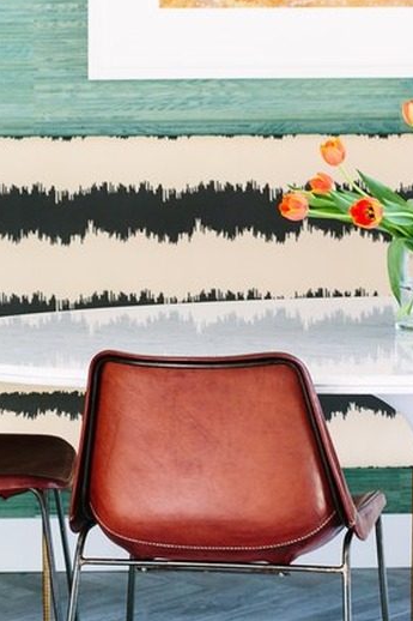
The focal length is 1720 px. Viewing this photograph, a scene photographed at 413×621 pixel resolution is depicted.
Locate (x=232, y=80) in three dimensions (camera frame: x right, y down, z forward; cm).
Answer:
(7, -59, 442)

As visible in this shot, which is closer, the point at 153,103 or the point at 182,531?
the point at 182,531

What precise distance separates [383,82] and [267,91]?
0.30m

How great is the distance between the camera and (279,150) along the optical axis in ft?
14.2

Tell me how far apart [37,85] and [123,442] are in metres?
2.12

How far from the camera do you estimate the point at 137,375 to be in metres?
2.41

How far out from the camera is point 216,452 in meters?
2.44

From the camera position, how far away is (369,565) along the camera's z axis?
4357 millimetres

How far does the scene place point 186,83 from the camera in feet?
14.5

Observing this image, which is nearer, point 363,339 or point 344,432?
point 363,339

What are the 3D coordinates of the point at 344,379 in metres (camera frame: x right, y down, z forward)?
(0.19, 0.10, 2.41)

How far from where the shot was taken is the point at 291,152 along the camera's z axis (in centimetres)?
432

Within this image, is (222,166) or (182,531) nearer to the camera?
(182,531)

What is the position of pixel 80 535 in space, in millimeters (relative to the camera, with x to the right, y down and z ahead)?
(-187, 333, 2604)

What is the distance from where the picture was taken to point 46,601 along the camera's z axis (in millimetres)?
3824

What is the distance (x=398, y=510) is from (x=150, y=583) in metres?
0.69

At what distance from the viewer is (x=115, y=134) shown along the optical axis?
14.5 feet

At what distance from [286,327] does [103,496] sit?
58 cm

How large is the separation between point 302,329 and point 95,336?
1.19 ft

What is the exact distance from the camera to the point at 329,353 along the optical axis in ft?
8.71

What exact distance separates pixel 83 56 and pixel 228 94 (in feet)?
1.26
